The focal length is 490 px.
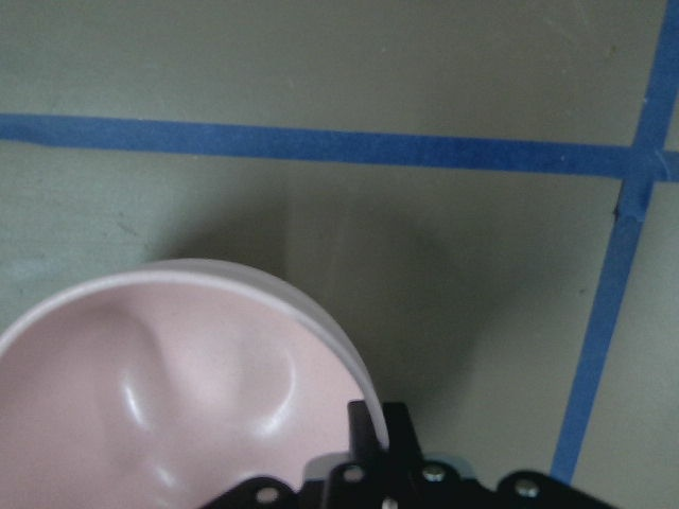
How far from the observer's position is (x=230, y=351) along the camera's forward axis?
18.1 centimetres

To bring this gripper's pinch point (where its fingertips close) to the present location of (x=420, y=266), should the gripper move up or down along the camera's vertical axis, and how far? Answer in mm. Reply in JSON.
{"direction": "up", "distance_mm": 54}

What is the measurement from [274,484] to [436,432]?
10.4cm

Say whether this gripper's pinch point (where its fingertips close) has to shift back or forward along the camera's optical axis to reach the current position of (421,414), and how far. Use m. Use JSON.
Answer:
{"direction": "forward", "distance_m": 0.033}

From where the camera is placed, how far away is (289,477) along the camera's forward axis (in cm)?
18.5

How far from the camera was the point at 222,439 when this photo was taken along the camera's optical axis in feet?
0.624

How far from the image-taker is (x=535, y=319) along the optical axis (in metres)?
0.179

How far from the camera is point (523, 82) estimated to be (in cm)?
15.1

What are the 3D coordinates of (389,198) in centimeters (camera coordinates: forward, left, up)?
(16.4, -1.6, 1.9)

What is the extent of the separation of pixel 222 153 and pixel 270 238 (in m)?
0.032

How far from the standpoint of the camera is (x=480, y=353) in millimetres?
183

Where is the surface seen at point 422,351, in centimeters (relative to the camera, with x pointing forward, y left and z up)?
(18.4, -3.0, -3.6)

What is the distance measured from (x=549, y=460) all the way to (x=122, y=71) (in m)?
0.213

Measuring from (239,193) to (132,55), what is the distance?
52 millimetres

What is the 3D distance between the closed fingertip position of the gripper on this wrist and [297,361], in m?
0.039

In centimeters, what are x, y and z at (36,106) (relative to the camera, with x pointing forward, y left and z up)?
(15.6, 9.7, 4.8)

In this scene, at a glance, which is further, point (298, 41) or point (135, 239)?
point (135, 239)

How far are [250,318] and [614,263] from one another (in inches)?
5.07

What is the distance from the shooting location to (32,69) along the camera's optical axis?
152 mm

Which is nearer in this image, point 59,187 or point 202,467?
point 59,187

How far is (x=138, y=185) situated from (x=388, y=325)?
3.91 inches

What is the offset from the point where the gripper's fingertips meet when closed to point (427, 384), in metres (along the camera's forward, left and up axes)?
(0.028, -0.021, 0.009)

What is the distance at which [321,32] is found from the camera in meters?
0.148

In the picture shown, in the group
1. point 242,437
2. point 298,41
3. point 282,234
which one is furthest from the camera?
point 242,437

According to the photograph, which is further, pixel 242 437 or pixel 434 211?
pixel 242 437

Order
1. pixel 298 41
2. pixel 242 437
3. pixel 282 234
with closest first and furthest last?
pixel 298 41, pixel 282 234, pixel 242 437

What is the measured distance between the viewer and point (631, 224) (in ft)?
0.545
